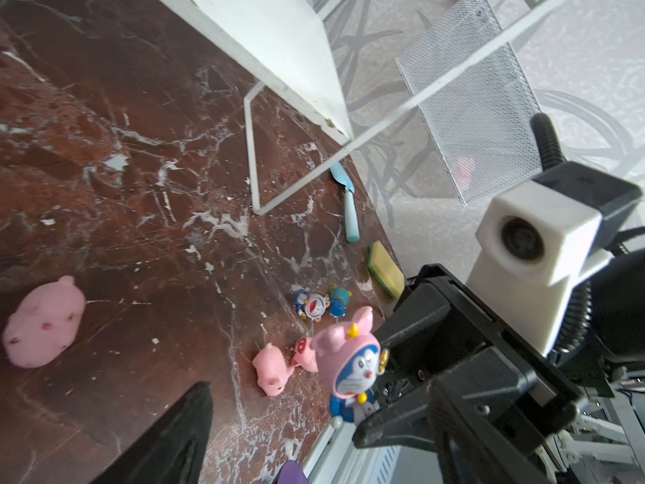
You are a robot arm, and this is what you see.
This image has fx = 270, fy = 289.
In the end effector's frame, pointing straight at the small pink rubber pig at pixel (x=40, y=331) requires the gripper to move down.
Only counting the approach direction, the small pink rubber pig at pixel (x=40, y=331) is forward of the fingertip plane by 60 millimeters.
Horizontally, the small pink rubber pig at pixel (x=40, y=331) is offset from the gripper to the left.
